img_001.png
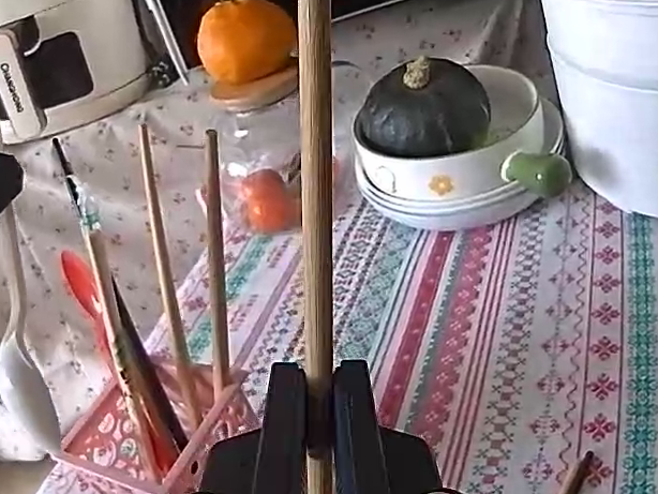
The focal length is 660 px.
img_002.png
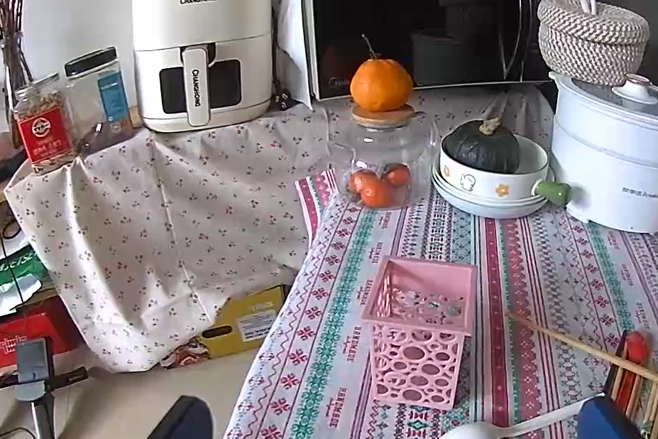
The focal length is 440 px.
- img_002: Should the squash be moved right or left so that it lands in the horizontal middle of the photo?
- left
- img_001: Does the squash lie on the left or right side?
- right
